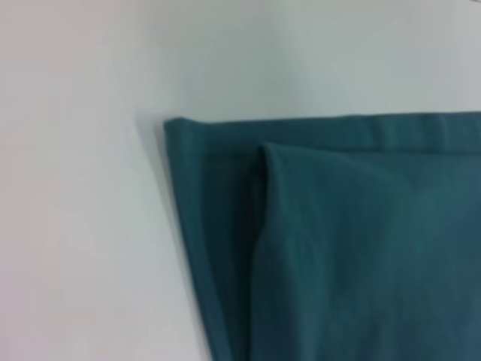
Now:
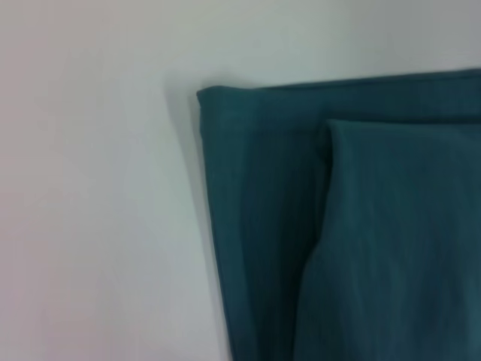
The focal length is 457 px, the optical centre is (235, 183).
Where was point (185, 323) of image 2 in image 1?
[164, 301]
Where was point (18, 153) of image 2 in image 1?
[24, 165]
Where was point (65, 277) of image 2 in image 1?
[66, 264]
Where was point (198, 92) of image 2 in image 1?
[163, 122]
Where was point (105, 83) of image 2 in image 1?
[92, 113]
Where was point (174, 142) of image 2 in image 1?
[148, 160]
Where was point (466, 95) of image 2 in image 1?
[349, 134]
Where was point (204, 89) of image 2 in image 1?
[168, 120]
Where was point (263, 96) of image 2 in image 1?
[212, 128]
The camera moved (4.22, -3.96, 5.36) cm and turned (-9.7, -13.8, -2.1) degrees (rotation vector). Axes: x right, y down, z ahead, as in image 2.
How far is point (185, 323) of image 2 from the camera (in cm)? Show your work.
Same point in image 1: (164, 301)
Lens distortion: small
Without the rotation = (164, 301) rotated by (9.7, 13.8, 2.1) degrees = (273, 220)
Disparity in y = 220 - 323 = -103 px
Pixels from centre = 220 - 183 = 37 px
Depth = (focal length * move down - pixels from centre * move ahead) / disparity = (457 * (-3.96) - 37 * 5.36) / (-103) = (-1809.72 - 198.32) / (-103) = -2008.04 / (-103) = 19.5 cm
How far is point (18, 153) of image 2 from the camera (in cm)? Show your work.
Same point in image 1: (24, 165)
Lens distortion: small
Without the rotation = (24, 165) rotated by (9.7, 13.8, 2.1) degrees = (146, 85)
Disparity in x = 146 - 18 = 128 px
Pixels from centre = 146 - 235 = -89 px
Depth = (focal length * move right - pixels from centre * move ahead) / disparity = (457 * 4.22 - (-89) * 5.36) / 128 = (1928.54 - (-477.04)) / 128 = 2405.58 / 128 = 18.8 cm
